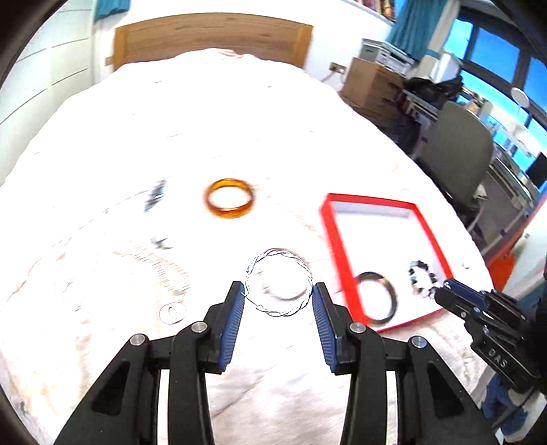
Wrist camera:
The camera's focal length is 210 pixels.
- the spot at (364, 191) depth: 0.399 m
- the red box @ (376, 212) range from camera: 0.355 m
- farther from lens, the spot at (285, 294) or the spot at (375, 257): the spot at (375, 257)
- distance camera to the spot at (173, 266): 0.223 m
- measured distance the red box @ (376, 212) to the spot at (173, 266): 0.340 m
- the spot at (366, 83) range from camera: 1.271 m
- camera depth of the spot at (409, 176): 0.465 m
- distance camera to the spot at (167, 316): 0.187 m
